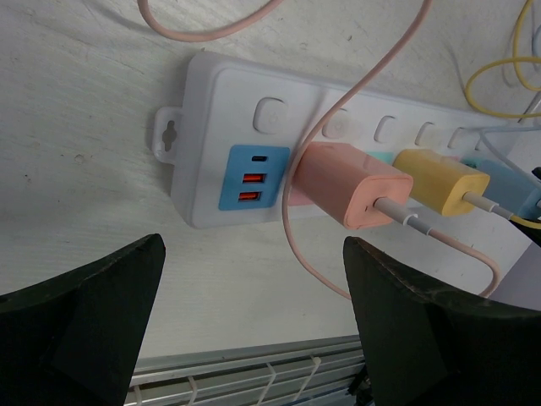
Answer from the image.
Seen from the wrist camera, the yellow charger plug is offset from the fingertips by 0.109 m right.
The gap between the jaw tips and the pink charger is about 0.049 m.
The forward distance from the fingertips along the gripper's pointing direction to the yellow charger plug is 0.053 m.
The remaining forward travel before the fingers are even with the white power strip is 0.039 m.
